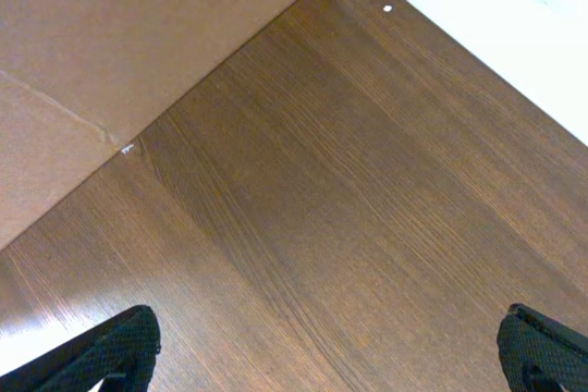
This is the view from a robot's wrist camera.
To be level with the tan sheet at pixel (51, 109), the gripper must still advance 0.315 m.
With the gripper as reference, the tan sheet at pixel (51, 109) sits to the left.
